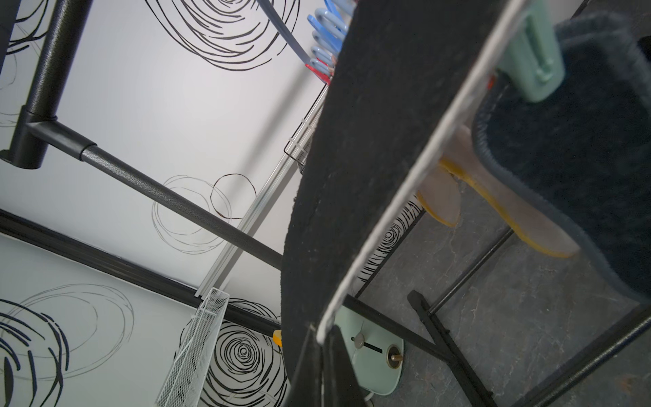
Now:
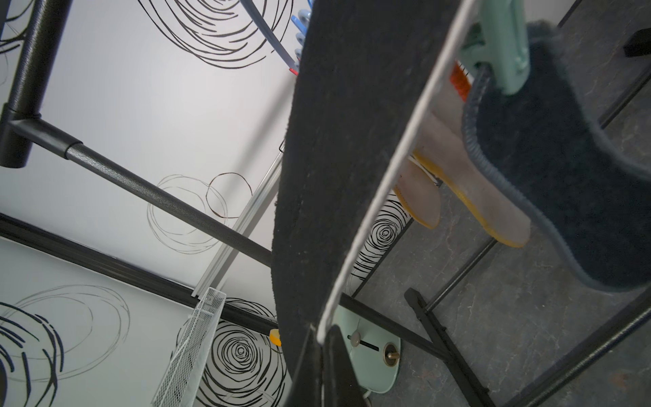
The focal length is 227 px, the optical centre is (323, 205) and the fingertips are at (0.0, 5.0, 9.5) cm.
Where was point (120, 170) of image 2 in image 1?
[132, 172]
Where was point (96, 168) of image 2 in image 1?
[109, 169]
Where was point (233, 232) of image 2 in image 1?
[240, 233]
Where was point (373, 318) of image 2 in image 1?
[376, 320]
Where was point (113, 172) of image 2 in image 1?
[126, 173]
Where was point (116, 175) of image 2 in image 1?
[129, 176]
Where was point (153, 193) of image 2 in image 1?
[165, 194]
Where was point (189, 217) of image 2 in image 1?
[198, 218]
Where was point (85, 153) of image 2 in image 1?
[99, 155]
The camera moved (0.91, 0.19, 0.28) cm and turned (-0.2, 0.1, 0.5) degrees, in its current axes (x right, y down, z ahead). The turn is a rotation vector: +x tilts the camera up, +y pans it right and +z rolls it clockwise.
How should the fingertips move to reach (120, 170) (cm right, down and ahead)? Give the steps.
In image 1: (132, 172)
Lens distortion: small, but non-square pixels can throw off triangulation
Depth by eye ≈ 21.9 cm
Right of the camera ≈ -19.6 cm
Down from the camera ≈ -3.2 cm
Offset = (right, down, depth) − fingertips = (-19.6, -3.2, 21.9) − (0.0, 5.0, 9.5) = (-19.6, -8.2, 12.4) cm
Between the fingers? no
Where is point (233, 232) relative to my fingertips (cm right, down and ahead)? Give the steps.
In image 1: (240, 233)
Lens distortion: small
Corrected for the turn = (240, 233) rotated by (0.2, -0.1, -0.5) degrees = (240, 233)
Shift in x = 240 − 233 = 7 px, too small to triangulate
Depth by eye ≈ 25.6 cm
Right of the camera ≈ -10.1 cm
Down from the camera ≈ 2.8 cm
Offset = (right, down, depth) − fingertips = (-10.1, 2.8, 25.6) − (0.0, 5.0, 9.5) = (-10.1, -2.2, 16.1) cm
Between the fingers? no
